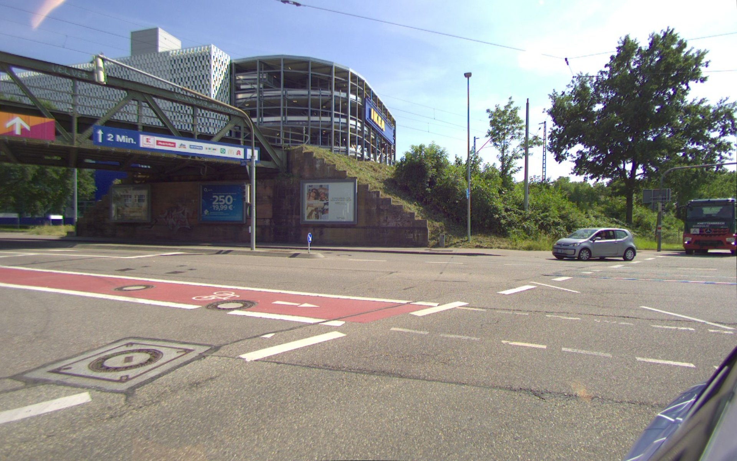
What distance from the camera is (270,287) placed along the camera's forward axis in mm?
8732

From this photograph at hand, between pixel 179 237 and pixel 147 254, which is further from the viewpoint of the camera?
pixel 179 237

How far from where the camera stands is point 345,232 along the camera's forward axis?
24.6 m

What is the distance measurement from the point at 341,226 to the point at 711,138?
39.3 metres

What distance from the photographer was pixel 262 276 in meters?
10.5

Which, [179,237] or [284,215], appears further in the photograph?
[179,237]

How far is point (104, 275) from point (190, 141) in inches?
554

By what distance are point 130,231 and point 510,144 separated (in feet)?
108

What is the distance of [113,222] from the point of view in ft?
99.3

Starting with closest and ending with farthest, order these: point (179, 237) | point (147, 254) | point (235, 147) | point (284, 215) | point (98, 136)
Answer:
point (147, 254), point (98, 136), point (235, 147), point (284, 215), point (179, 237)

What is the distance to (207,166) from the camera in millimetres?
26048

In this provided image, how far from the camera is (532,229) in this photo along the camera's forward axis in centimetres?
2400

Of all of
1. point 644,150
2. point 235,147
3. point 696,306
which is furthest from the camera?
point 644,150

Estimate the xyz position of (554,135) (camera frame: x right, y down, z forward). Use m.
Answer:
(24.35, -11.14, 48.47)

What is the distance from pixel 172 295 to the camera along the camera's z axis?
25.1 ft

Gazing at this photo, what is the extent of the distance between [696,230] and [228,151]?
28088 mm

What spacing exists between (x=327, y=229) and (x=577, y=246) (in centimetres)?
1444

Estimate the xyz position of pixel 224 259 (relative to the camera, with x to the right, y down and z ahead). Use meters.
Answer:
(-5.41, 1.25, 14.86)

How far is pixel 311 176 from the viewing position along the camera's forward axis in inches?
999

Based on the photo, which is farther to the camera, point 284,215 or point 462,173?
point 462,173

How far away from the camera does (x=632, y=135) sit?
136ft

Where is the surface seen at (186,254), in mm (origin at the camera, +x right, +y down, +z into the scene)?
(-7607, 1180, 16343)

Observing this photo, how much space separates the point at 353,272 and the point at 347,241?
13.3 m
